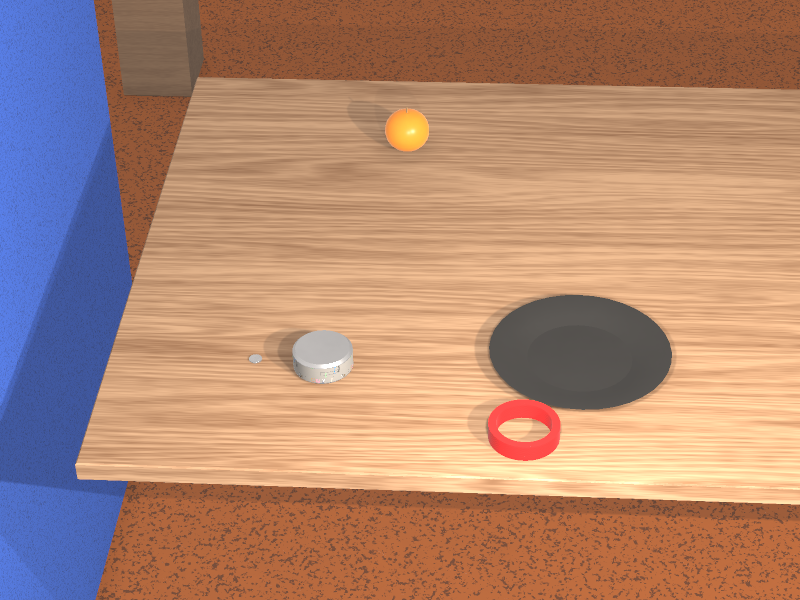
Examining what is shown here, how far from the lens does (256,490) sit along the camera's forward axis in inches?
133.71

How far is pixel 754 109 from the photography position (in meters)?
2.98

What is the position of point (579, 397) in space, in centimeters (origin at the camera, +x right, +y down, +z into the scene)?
(24.7, 13.4, 236.7)

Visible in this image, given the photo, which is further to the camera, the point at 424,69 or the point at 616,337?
the point at 424,69

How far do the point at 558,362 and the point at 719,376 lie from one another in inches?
8.88

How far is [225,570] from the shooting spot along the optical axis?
10.583 ft

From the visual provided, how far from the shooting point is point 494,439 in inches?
90.12

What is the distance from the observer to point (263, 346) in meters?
2.48

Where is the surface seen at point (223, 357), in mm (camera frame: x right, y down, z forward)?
(-252, 82, 2463)

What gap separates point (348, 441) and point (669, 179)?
0.81 meters

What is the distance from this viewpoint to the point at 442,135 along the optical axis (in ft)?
9.61

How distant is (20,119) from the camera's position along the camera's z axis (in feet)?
8.53

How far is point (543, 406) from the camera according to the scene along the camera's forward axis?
2.33 metres

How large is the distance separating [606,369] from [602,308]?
12.8 centimetres

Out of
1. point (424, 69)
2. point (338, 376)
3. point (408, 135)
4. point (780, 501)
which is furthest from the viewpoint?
point (424, 69)

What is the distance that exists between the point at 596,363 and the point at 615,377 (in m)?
0.04

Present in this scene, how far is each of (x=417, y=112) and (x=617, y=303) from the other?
0.55 m

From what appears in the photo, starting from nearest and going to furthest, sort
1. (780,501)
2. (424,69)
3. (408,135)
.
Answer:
(780,501) → (408,135) → (424,69)

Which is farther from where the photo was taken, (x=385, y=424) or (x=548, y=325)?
(x=548, y=325)

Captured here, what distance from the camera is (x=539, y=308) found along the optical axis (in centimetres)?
251.9

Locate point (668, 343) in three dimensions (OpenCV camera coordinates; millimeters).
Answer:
(381, 62, 2445)

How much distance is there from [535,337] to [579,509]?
94.1 cm
